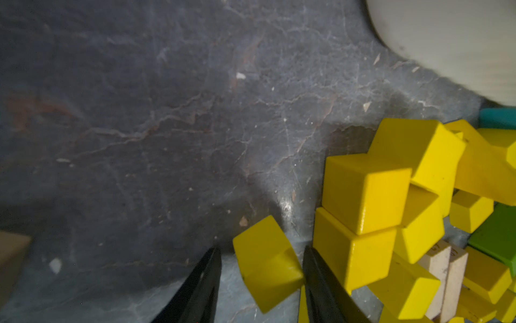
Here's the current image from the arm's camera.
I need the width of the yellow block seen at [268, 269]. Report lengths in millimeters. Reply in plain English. Side to side, the width of the yellow block seen at [268, 269] is about 24 mm.
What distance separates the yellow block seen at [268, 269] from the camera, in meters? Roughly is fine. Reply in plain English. The yellow block seen at [268, 269] is at a depth of 0.08 m.
